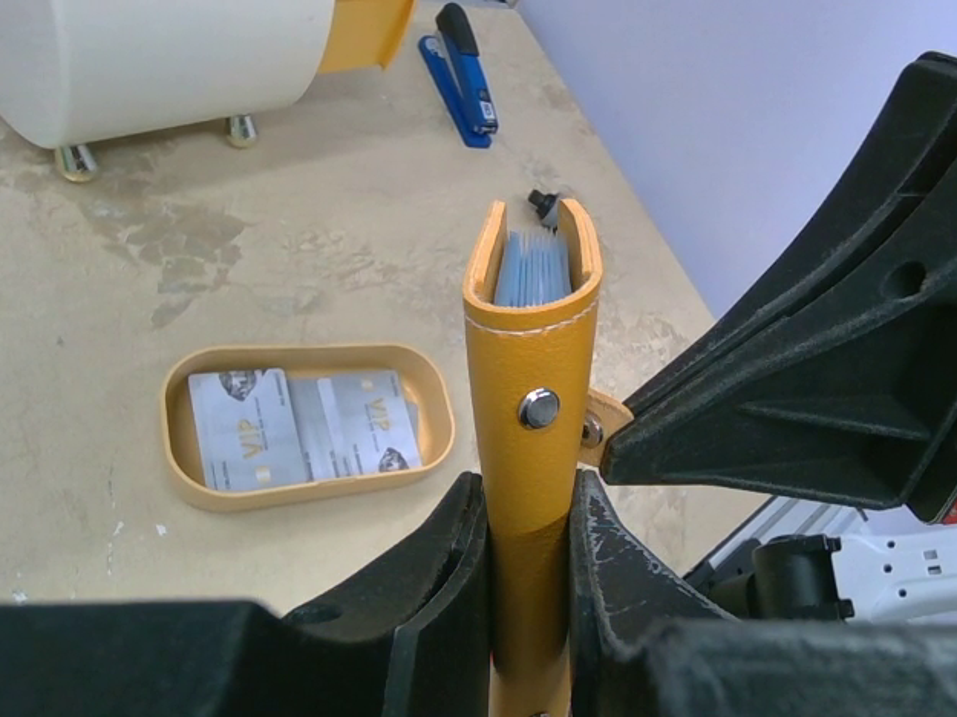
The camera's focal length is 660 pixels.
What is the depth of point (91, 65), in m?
0.35
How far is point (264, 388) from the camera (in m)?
0.45
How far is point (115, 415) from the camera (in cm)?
41.1
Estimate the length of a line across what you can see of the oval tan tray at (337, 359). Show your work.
Physical size ≈ 19.0 cm
Opposite edges: (162, 435), (450, 406)
Size in pixels = sqrt((450 - 162)^2 + (435 - 406)^2) = 289 px
